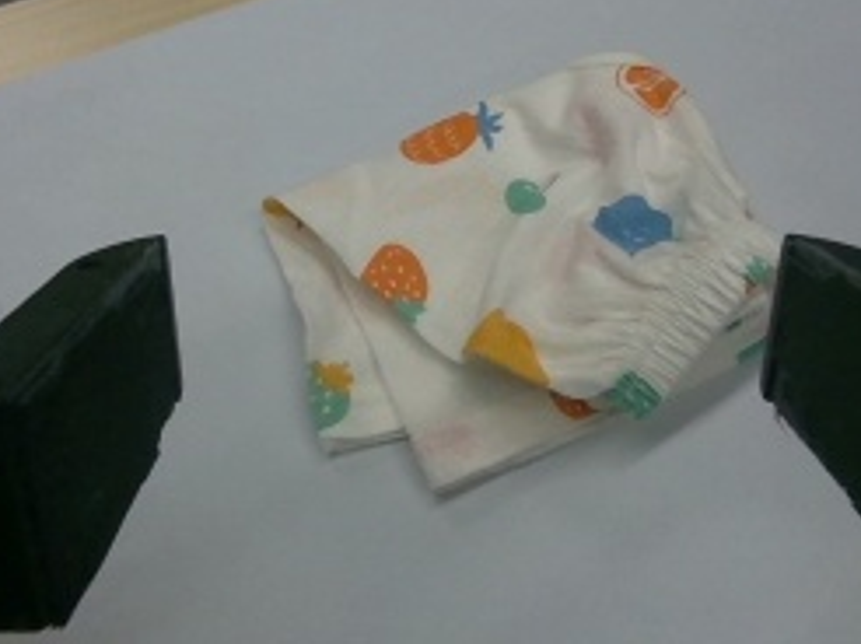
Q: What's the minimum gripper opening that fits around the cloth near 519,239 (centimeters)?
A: approximately 15.1cm
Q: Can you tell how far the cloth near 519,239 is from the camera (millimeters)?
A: approximately 252mm
